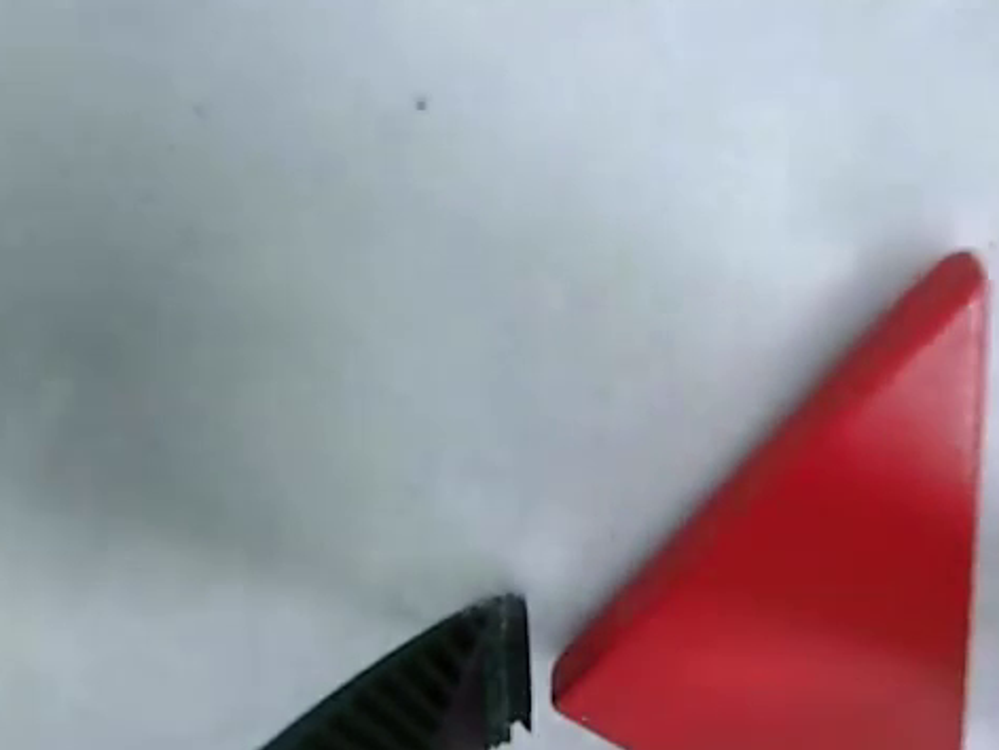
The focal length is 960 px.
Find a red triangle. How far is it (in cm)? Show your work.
Location: (832, 613)
Edge pixels: (643, 568), (972, 590)
Size in the image = sqrt((972 - 643)^2 + (590 - 568)^2) = 330 px
True size ≈ 3.9 cm
Distance from the camera = focal length * true size / size in the image = 960 * 3.9 / 330 = 11.3 cm
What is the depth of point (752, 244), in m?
0.104
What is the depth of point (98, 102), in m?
0.101
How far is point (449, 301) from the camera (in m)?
0.110
